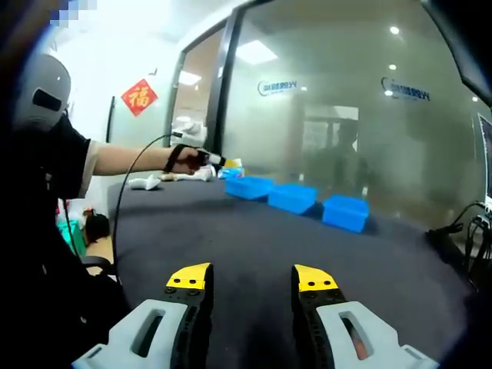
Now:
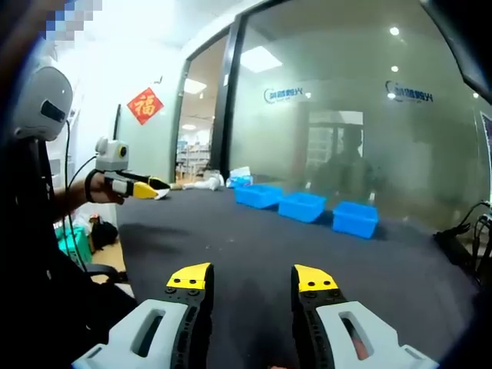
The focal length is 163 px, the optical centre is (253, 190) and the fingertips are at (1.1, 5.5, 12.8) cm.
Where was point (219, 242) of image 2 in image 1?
[210, 234]
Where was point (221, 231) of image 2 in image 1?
[211, 223]
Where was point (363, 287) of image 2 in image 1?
[356, 281]
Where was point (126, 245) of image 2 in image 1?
[117, 237]
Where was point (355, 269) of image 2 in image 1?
[345, 263]
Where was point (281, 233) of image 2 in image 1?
[271, 225]
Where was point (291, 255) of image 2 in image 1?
[284, 249]
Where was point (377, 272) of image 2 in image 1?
[367, 267]
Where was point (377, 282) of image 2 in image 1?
[367, 277]
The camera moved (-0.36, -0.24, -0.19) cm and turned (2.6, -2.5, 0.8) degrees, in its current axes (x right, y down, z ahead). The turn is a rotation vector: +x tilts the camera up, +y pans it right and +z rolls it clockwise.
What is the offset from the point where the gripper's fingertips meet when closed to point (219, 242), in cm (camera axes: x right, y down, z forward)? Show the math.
Same point in image 1: (210, 234)
Lens distortion: small
Corrected for the turn = (210, 234) rotated by (-2.6, 2.5, -0.8) degrees = (218, 242)
Disparity in x = 218 − 219 = -1 px, too small to triangulate
Depth by eye ≈ 29.1 cm
Right of the camera ≈ -6.3 cm
Down from the camera ≈ 9.9 cm
Offset = (right, down, depth) − fingertips = (-6.3, 9.9, 29.1) − (1.1, 5.5, 12.8) = (-7.4, 4.4, 16.3) cm
Between the fingers? no
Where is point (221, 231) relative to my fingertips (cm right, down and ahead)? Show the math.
Same point in image 1: (211, 223)
Lens distortion: small
Corrected for the turn = (211, 223) rotated by (-2.6, 2.5, -0.8) degrees = (219, 231)
Disparity in x = 219 − 221 = -2 px, too small to triangulate
Depth by eye ≈ 33.7 cm
Right of the camera ≈ -6.9 cm
Down from the camera ≈ 8.9 cm
Offset = (right, down, depth) − fingertips = (-6.9, 8.9, 33.7) − (1.1, 5.5, 12.8) = (-8.0, 3.4, 20.9) cm
Between the fingers? no
